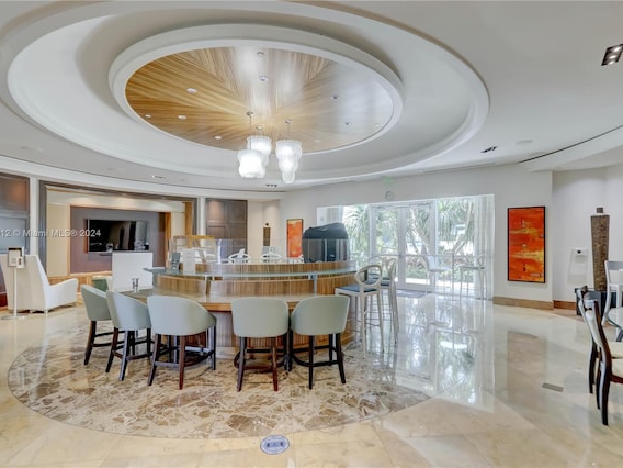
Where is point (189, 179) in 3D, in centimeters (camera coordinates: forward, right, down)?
(812, -298, -132)

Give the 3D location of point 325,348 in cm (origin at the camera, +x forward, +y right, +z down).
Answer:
(383, 16, 132)

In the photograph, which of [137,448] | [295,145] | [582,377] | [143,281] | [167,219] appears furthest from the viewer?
[167,219]

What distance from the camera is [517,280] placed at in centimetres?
669

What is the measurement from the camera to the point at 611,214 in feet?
20.1

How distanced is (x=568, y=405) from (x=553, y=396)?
0.17 metres

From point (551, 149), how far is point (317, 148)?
156 inches

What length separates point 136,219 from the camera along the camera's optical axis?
33.1ft

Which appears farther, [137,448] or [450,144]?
[450,144]

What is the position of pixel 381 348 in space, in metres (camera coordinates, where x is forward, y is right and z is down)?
(4.20, 0.88, 1.45)

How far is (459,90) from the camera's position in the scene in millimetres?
3535

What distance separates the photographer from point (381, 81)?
3109mm

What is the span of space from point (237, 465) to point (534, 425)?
7.16ft

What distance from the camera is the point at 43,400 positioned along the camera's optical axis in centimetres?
288

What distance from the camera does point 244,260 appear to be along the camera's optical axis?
5387mm

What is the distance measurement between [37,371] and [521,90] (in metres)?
5.71

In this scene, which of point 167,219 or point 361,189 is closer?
point 361,189

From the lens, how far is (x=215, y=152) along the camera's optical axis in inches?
238

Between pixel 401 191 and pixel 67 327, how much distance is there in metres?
7.11

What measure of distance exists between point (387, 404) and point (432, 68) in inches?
120

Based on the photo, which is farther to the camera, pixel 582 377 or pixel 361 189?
pixel 361 189

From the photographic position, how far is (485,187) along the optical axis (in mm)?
7004

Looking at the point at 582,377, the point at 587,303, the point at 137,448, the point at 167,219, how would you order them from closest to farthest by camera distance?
the point at 137,448 < the point at 587,303 < the point at 582,377 < the point at 167,219
